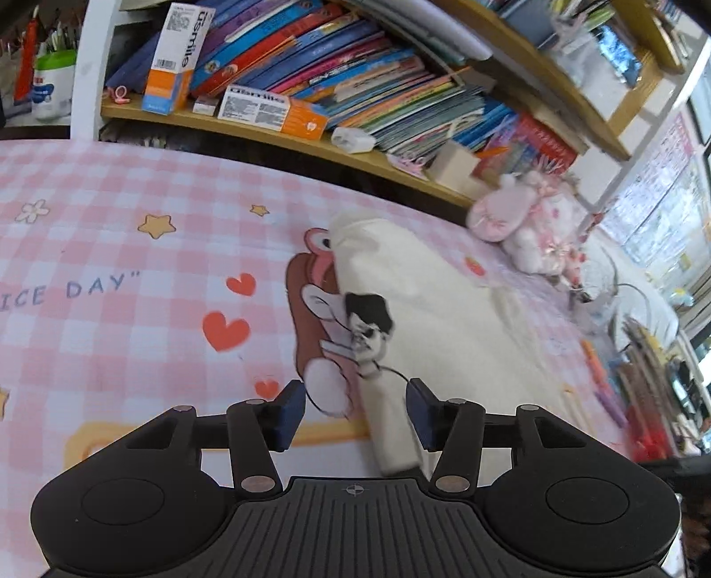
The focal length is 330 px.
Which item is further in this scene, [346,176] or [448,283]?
[346,176]

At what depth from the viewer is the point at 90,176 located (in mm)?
244

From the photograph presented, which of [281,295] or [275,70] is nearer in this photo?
[281,295]

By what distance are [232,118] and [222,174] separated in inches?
3.56

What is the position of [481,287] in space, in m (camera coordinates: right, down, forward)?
(0.161, -0.023, 0.405)

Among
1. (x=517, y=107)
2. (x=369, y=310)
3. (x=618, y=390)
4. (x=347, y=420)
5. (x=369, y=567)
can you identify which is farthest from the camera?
(x=517, y=107)

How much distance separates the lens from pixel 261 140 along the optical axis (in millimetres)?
380

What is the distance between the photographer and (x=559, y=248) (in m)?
0.52

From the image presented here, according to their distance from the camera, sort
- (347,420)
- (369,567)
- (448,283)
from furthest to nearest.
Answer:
(448,283)
(347,420)
(369,567)

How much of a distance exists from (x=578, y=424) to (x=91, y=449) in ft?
1.51

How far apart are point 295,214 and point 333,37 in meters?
0.27

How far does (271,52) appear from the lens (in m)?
0.34

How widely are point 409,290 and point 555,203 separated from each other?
1.254ft

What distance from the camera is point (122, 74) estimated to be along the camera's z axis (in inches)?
11.07

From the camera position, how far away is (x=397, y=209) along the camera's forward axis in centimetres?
46.3

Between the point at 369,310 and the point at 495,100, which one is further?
the point at 495,100

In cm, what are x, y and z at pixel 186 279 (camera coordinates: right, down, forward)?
(-12.8, -2.0, 22.7)

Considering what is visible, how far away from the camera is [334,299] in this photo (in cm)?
28.3

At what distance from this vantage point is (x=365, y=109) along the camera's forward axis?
442 millimetres

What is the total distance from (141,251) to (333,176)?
306 millimetres

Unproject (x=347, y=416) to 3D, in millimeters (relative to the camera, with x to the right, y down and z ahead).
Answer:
(-6, 74, 213)

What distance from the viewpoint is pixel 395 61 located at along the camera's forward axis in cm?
38.4

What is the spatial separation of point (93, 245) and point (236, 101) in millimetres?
254
